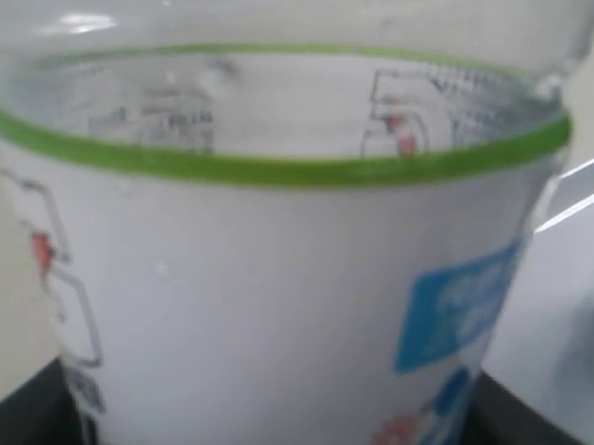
**Range to point (54, 337)?**
around 235 mm

**Check the photo: how much farther is point (52, 6) than point (551, 388)?**
around 157 mm

**what is distance between point (568, 239) and point (551, 388)**
around 90 mm

**Point (587, 353) is how far from the camera?**
around 236 mm

**Is it point (52, 316) or point (568, 239) that's farther from the camera?**
point (568, 239)

**What's the depth of point (562, 390) in this frame?**
around 223 mm

**Straight-line distance, point (52, 316) to point (587, 353)?**
around 207 mm

**Estimate the real-world distance between point (562, 390) and point (54, 337).**
around 188 mm

